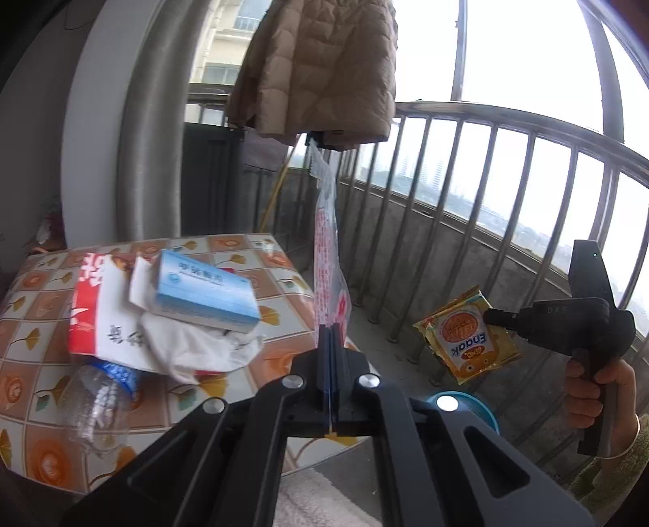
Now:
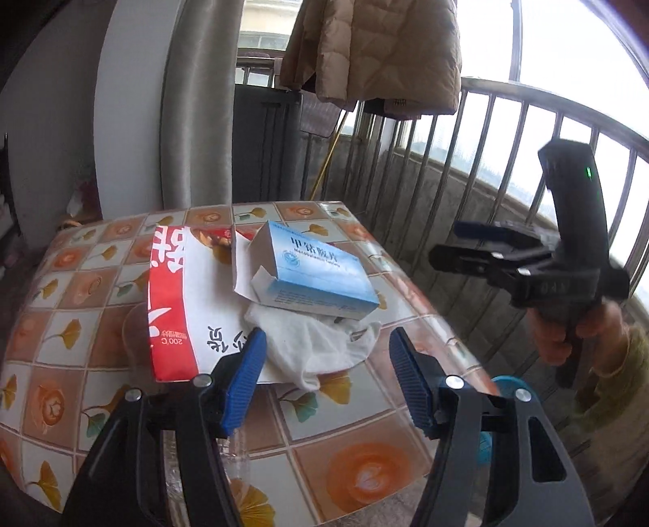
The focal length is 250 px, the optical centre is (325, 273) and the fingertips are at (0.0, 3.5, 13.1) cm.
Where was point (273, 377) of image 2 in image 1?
[155, 368]
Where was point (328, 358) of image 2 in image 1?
[201, 358]
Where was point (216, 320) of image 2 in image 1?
[119, 321]
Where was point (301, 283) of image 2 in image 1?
[178, 296]
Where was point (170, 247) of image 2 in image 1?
[94, 268]
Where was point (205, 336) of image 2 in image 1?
[108, 331]
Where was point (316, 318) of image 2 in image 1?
[199, 327]
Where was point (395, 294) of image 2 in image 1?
[291, 313]
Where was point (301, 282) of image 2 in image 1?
[178, 296]
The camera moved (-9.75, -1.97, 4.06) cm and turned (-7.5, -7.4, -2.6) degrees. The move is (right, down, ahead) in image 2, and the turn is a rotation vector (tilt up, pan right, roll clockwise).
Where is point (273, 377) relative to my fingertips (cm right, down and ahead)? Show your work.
Same point in image 1: (155, 368)
Lens distortion: too large to triangulate
Depth ≈ 16.3 cm
Right of the camera ≈ -3.7 cm
Down from the camera ≈ 7.4 cm
Offset = (right, down, depth) − fingertips = (-3.7, 7.4, 16.3) − (0.0, 3.5, 13.1) = (-3.7, 3.9, 3.2) cm
If I closed now, would that point be between the fingertips? no
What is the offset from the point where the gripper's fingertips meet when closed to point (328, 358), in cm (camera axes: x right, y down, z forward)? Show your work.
Same point in image 1: (201, 358)
Lens distortion: too large to triangulate
Depth ≈ 19.6 cm
Right of the camera ≈ 0.3 cm
Down from the camera ≈ 7.0 cm
Offset = (right, down, depth) − fingertips = (0.3, 7.0, 19.6) − (0.0, 3.5, 13.1) = (0.3, 3.5, 6.5) cm
If I closed now, would that point be between the fingertips? no
